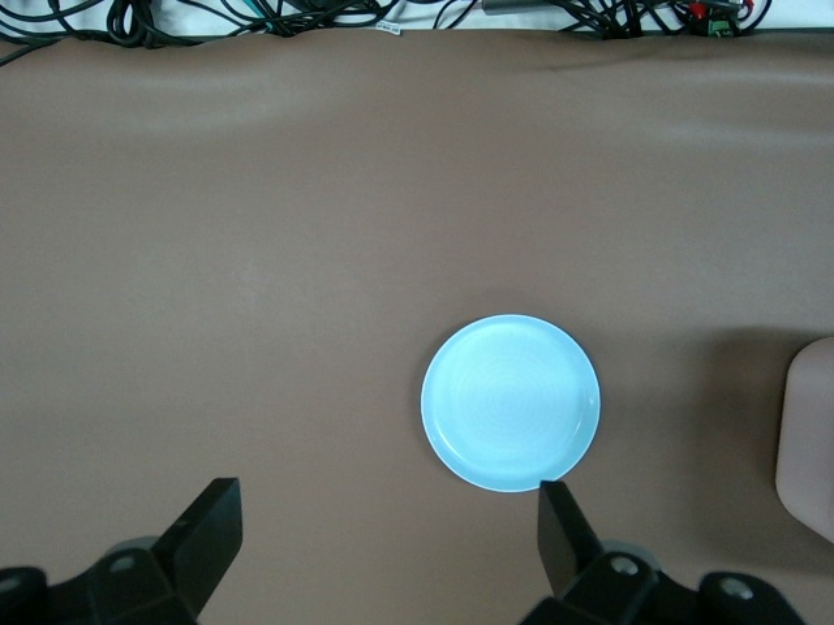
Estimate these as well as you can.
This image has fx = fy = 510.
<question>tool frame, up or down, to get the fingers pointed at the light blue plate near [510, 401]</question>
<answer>down</answer>
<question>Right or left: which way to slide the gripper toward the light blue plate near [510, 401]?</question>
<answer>right</answer>
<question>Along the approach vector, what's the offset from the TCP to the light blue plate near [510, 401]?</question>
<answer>37.2 cm</answer>
